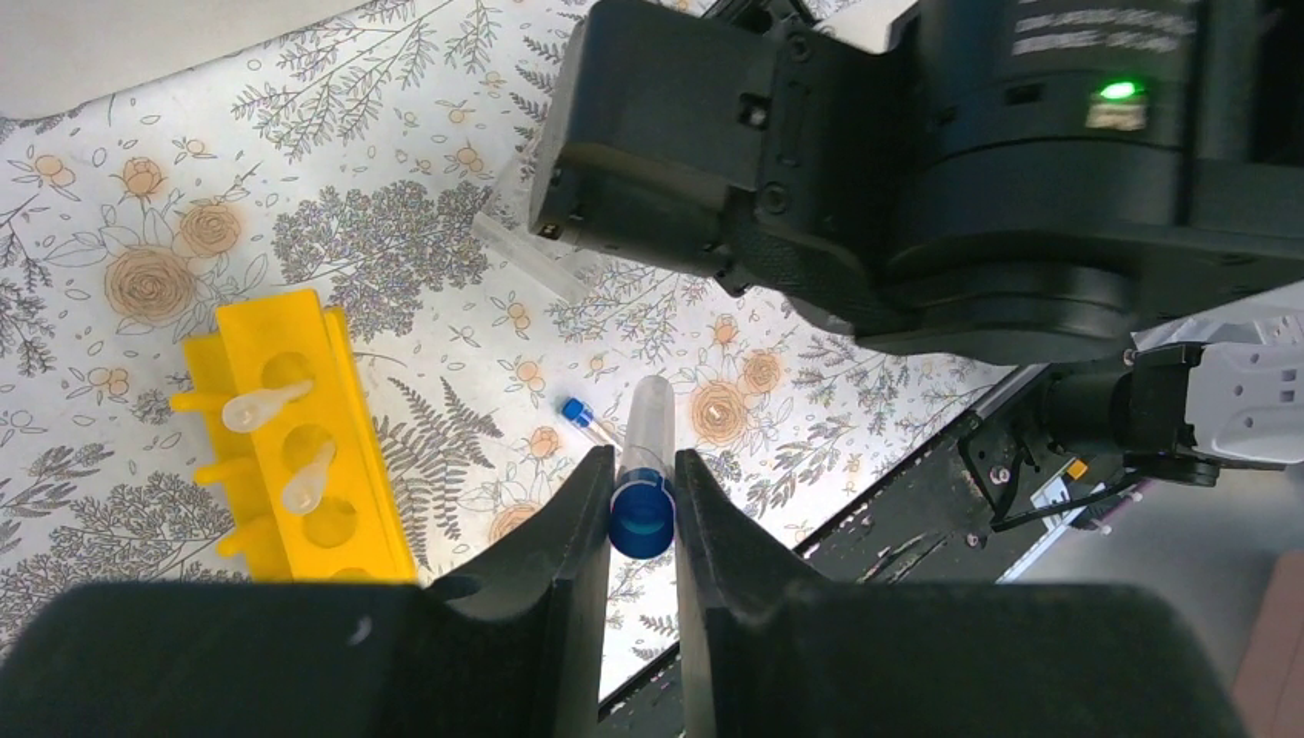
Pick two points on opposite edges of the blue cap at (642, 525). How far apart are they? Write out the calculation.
Real span ≈ 1.7 cm
Opposite edges: (642, 469), (642, 558)
Span in pixels = 558 − 469 = 89 px
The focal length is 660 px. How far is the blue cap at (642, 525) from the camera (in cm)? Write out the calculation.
Depth = focal length × real span / span in pixels = 660 × 1.7 / 89 = 12.6 cm
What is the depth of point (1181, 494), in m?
0.571
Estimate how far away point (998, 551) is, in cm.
50.3
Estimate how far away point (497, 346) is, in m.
0.394
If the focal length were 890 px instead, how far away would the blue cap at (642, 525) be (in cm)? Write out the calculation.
Depth = focal length × real span / span in pixels = 890 × 1.7 / 89 = 17.0 cm
